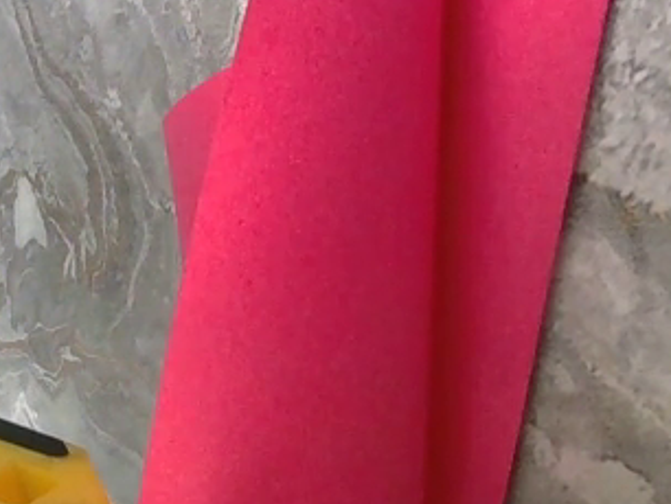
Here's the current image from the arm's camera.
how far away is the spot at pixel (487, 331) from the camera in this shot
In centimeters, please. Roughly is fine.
9 centimeters
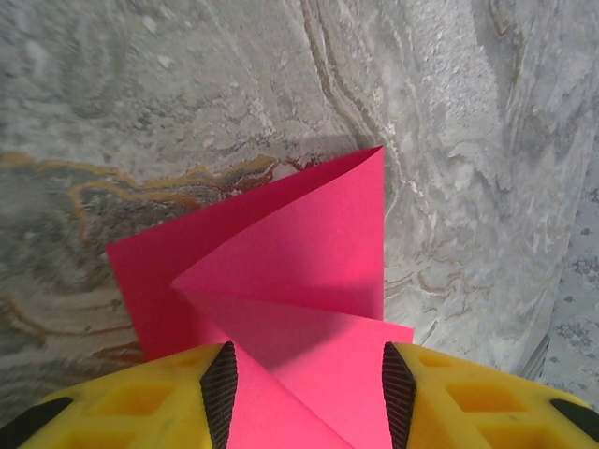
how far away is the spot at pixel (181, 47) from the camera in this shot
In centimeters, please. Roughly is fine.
8 centimeters
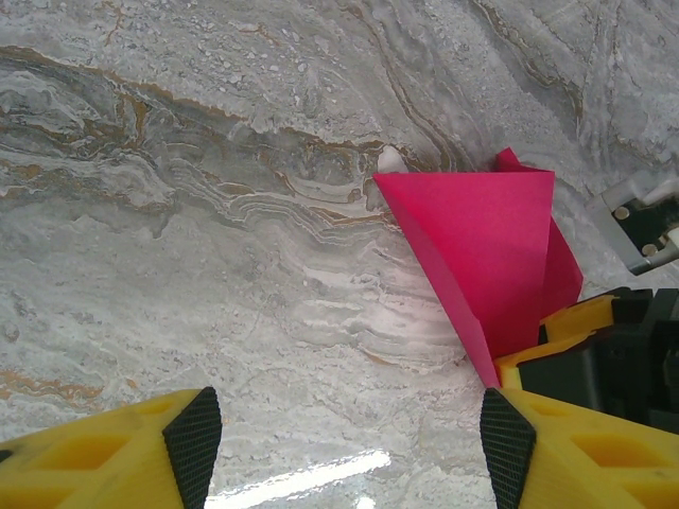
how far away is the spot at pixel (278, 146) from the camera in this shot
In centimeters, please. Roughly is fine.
21 centimeters
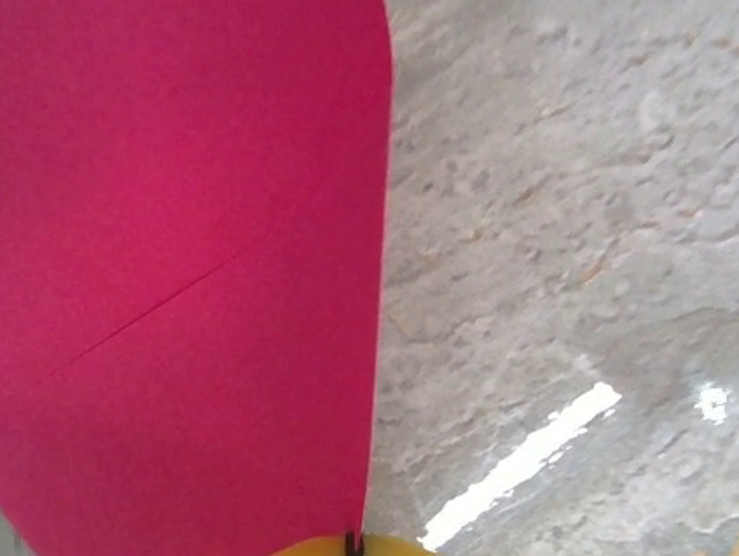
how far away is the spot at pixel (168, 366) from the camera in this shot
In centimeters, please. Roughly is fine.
10 centimeters
